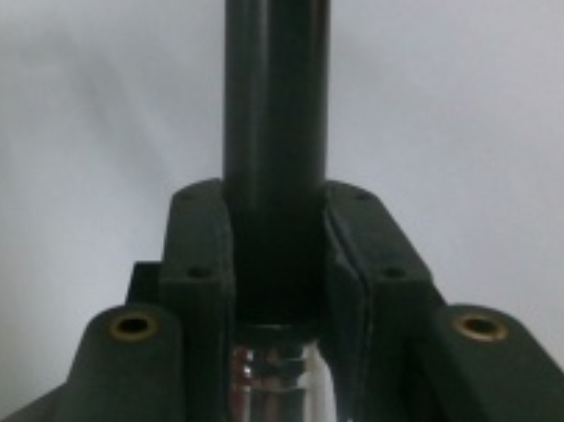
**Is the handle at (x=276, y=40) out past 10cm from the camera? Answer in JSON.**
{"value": false}

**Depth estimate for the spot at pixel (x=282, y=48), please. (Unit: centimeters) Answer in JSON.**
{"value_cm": 7.9}

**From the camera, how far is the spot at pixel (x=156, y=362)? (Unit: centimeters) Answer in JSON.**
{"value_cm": 6.0}

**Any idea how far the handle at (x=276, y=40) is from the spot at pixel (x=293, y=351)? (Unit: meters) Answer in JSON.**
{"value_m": 0.042}

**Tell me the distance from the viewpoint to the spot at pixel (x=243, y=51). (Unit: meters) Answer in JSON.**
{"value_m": 0.080}

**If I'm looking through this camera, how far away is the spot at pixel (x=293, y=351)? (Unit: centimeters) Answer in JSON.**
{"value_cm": 8.5}

